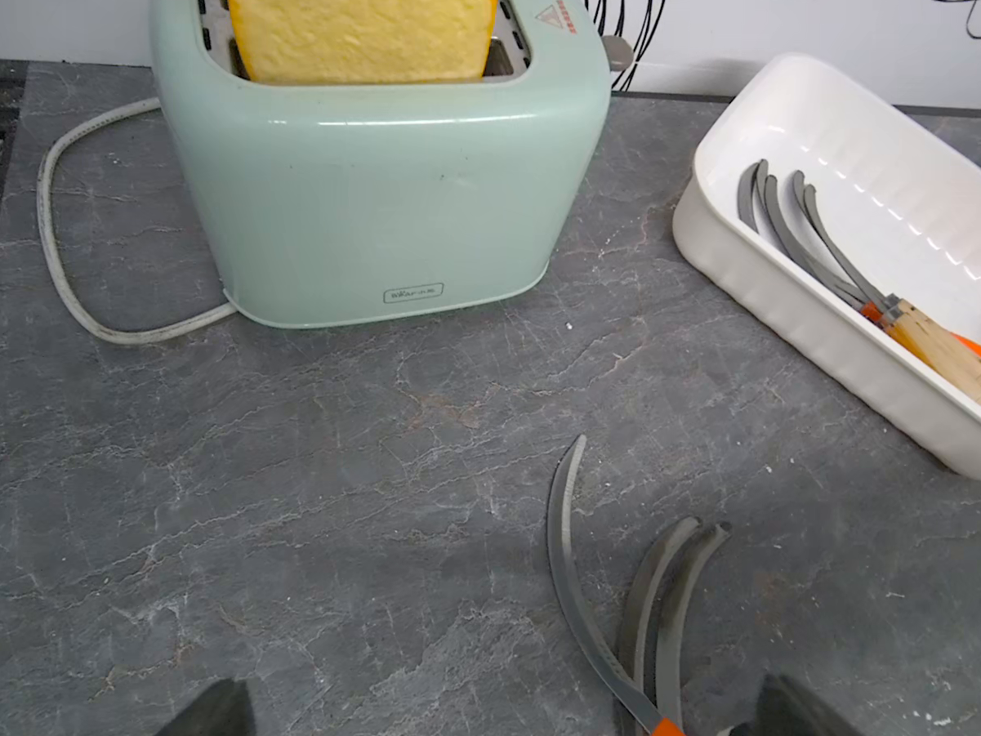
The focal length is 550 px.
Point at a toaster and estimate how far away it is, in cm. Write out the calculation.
Location: (384, 201)
Opposite edges: (171, 133), (595, 145)
Size in pixels = √((595 − 171)² + (145 − 133)²) = 424 px
Real size ≈ 20.5 cm
Depth = focal length × real size ÷ size in pixels = 550 × 20.5 ÷ 424 = 26.6 cm
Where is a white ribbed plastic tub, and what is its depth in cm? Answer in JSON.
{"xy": [944, 238], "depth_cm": 52.8}
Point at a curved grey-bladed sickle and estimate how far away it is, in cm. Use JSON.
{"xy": [558, 517], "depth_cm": 35.6}
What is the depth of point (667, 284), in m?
0.46
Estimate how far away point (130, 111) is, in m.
0.41
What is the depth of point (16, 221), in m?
0.36
